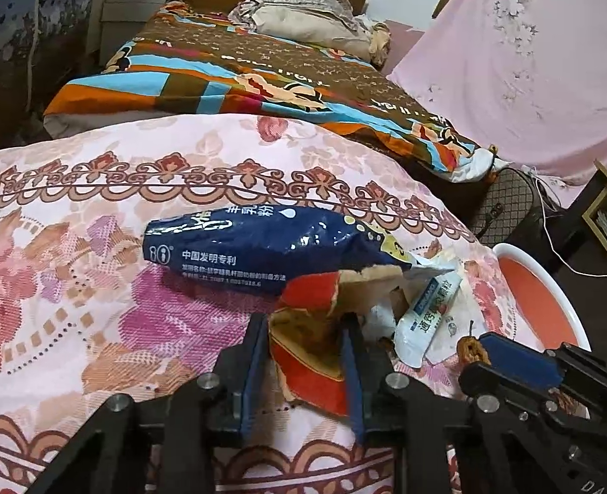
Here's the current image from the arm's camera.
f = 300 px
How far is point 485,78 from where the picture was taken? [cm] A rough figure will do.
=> approx. 110 centimeters
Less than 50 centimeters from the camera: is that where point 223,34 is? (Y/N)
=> N
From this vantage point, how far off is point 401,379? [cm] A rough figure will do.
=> approx. 7 centimeters
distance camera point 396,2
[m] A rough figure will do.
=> approx. 1.63 meters
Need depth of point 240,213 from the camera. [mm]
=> approx. 127 millimeters
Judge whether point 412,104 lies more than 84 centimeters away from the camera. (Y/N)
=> Y
